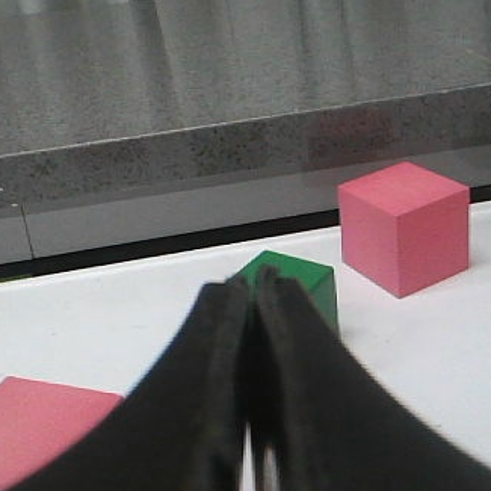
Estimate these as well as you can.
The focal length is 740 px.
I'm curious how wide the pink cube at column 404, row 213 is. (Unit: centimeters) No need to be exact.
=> 8 cm
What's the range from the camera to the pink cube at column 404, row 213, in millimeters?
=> 449 mm
